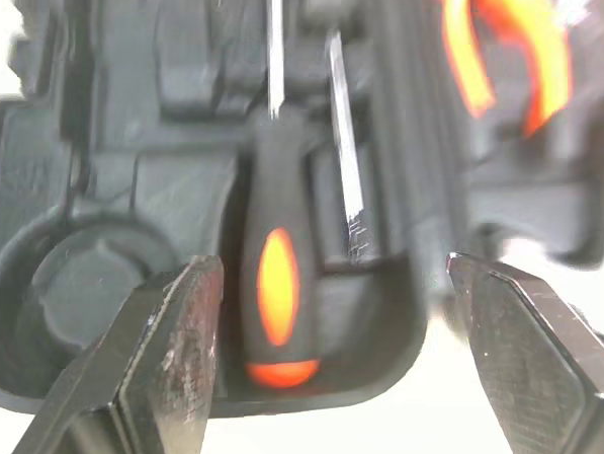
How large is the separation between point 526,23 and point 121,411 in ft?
0.635

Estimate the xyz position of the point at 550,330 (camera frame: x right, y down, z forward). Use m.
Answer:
(0.040, 0.017, 0.063)

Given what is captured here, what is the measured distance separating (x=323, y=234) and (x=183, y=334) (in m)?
0.080

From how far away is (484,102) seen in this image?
6.01 inches

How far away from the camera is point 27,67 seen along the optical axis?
147mm

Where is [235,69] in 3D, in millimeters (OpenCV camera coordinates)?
(-27, -62, 157)

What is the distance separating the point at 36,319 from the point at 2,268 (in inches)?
0.83

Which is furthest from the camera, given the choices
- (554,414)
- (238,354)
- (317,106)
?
(317,106)

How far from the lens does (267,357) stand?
0.122 meters

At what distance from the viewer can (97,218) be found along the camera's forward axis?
140 mm

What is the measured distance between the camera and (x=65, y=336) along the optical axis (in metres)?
0.130

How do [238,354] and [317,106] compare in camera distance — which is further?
[317,106]

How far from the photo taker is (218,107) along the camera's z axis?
0.520 ft

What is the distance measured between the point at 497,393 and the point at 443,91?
11.1 centimetres

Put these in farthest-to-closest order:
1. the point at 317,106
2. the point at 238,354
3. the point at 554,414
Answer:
the point at 317,106 > the point at 238,354 > the point at 554,414

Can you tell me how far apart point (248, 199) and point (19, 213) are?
0.261ft

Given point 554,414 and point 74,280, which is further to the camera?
point 74,280

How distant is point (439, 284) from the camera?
0.419ft

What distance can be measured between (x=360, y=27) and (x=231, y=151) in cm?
7.6

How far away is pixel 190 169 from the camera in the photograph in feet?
0.465

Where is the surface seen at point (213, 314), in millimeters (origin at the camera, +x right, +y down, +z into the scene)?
(-20, 20, 92)

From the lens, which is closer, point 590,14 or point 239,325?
point 239,325

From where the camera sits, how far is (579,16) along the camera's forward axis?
0.541ft
